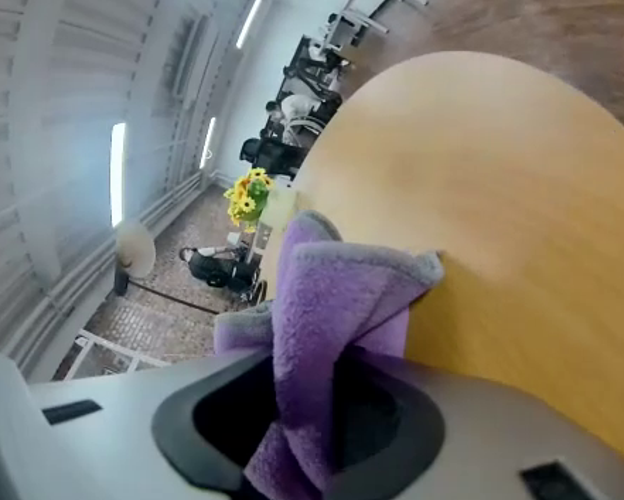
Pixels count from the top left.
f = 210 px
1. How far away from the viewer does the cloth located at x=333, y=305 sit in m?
That's 0.08 m.
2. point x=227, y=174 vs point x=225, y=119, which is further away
Point x=227, y=174.
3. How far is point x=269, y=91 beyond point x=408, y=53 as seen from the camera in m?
Close to 2.28 m.
